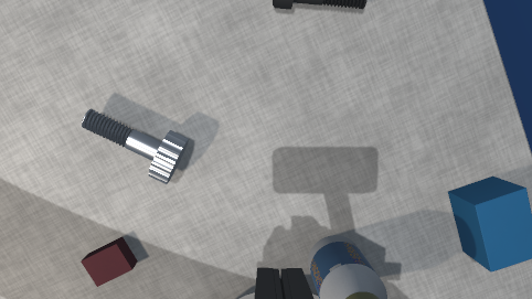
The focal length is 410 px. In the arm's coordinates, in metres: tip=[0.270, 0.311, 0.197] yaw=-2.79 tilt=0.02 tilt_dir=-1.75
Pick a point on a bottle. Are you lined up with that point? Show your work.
Bottle: at (349, 289)
Where the gripper would land: (259, 174)
Error right in the image ~ 0.057 m
Error up in the image ~ -0.060 m
Image right, in the arm's axes = (cos(yaw), sin(yaw)) = (cos(-2.79), sin(-2.79)) = (-0.939, -0.344)
Image up, in the arm's axes = (-sin(yaw), cos(yaw)) = (0.344, -0.939)
Move = error right * image right + error up * image up = 0.057 * (-0.939, -0.344) + (-0.060) * (0.344, -0.939) = (-0.074, 0.037) m
Goal = tip + move = (0.270, 0.311) + (-0.074, 0.037) = (0.196, 0.348) m
Distance to move = sqrt((-0.074)**2 + 0.037**2) = 0.083 m
Lined up (within 0.02 m)? 0.083 >= 0.02, so no
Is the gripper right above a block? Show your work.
Block: at (109, 262)
Where the gripper would land: (259, 174)
Error right in the image ~ -0.120 m
Error up in the image ~ -0.069 m
Image right, in the arm's axes = (cos(yaw), sin(yaw)) = (cos(-2.79), sin(-2.79)) = (-0.939, -0.344)
Image up, in the arm's axes = (-sin(yaw), cos(yaw)) = (0.344, -0.939)
Move = error right * image right + error up * image up = -0.120 * (-0.939, -0.344) + (-0.069) * (0.344, -0.939) = (0.089, 0.106) m
Goal = tip + move = (0.270, 0.311) + (0.089, 0.106) = (0.359, 0.417) m
Distance to move = sqrt(0.089**2 + 0.106**2) = 0.138 m
Lined up (within 0.02 m)? 0.138 >= 0.02, so no
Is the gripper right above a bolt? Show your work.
Bolt: at (140, 143)
Where the gripper would land: (259, 174)
Error right in the image ~ -0.088 m
Error up in the image ~ 0.028 m
Image right, in the arm's axes = (cos(yaw), sin(yaw)) = (cos(-2.79), sin(-2.79)) = (-0.939, -0.344)
Image up, in the arm's axes = (-sin(yaw), cos(yaw)) = (0.344, -0.939)
Move = error right * image right + error up * image up = -0.088 * (-0.939, -0.344) + 0.028 * (0.344, -0.939) = (0.092, 0.004) m
Goal = tip + move = (0.270, 0.311) + (0.092, 0.004) = (0.362, 0.315) m
Distance to move = sqrt(0.092**2 + 0.004**2) = 0.092 m
Lined up (within 0.02 m)? 0.092 >= 0.02, so no
